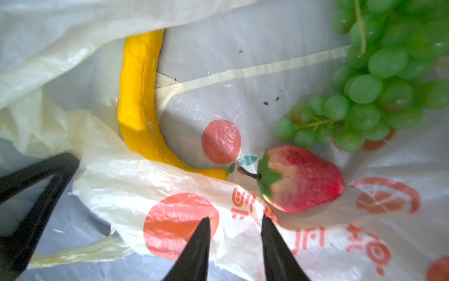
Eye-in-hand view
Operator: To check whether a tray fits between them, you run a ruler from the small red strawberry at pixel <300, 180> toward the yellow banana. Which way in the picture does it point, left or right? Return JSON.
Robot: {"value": "left"}
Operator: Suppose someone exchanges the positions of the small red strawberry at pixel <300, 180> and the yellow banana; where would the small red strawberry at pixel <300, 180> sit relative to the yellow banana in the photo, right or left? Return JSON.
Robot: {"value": "left"}
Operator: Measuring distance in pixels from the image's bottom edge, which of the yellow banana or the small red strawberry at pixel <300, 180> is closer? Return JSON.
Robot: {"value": "the small red strawberry"}
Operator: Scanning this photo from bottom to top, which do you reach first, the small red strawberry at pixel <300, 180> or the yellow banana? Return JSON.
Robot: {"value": "the small red strawberry"}
